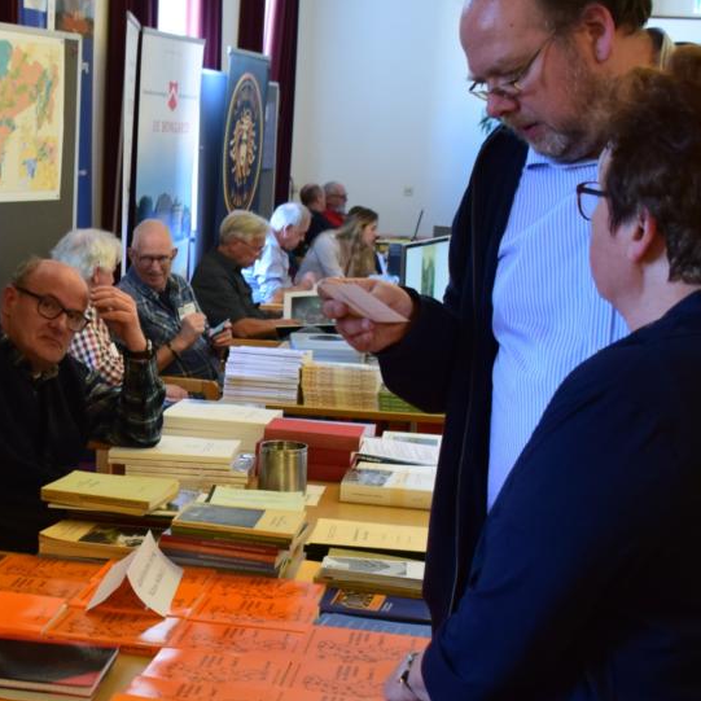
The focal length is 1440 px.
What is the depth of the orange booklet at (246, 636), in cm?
243.2
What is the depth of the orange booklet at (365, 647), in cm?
239.8
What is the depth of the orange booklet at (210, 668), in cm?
229.1
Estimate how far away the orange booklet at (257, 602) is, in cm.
262.1
